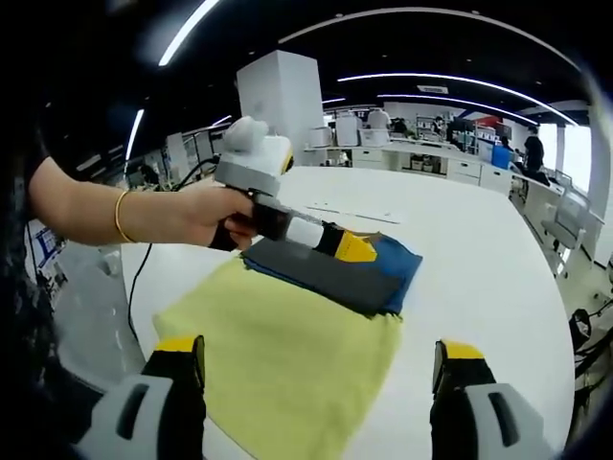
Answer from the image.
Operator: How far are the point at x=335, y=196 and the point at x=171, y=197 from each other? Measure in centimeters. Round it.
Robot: approximately 57 cm
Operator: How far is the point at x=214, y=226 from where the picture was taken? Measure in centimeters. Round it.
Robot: approximately 18 cm
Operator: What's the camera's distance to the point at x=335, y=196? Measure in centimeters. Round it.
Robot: approximately 67 cm
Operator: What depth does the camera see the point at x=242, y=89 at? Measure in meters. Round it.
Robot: approximately 2.40 m
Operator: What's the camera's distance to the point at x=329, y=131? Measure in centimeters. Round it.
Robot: approximately 246 cm
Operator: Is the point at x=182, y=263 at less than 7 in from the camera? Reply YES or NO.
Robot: NO
